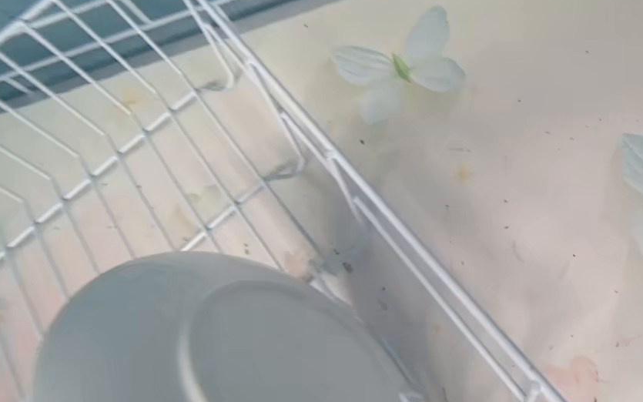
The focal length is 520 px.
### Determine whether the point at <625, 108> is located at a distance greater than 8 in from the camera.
Yep

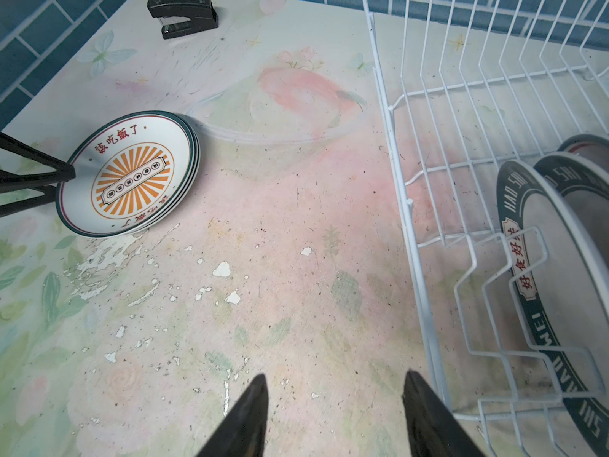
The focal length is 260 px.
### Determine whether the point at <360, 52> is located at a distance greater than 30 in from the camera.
Nope

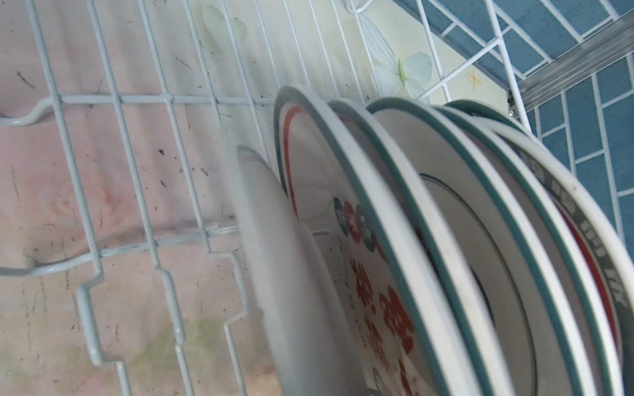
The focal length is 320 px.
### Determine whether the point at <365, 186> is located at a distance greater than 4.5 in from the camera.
Nope

